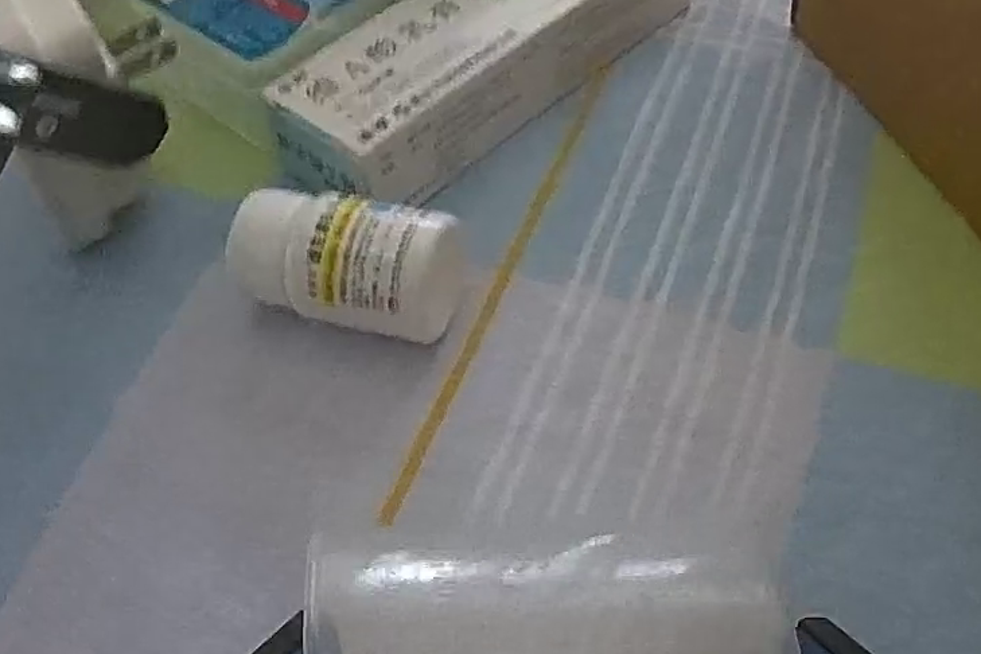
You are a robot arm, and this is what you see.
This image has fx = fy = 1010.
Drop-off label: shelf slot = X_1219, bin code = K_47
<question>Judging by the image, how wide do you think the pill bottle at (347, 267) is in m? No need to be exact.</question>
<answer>0.03m, roughly.</answer>
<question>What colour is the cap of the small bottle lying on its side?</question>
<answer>The cap is white.</answer>
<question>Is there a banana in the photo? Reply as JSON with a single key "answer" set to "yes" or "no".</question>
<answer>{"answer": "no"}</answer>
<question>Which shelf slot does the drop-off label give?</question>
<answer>X_1219</answer>
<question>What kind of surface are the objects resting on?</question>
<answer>They are resting on a surface patterned with large blocks of blue, green and pale pinkish-grey.</answer>
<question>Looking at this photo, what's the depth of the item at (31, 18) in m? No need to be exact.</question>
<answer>The depth is 0.19m.</answer>
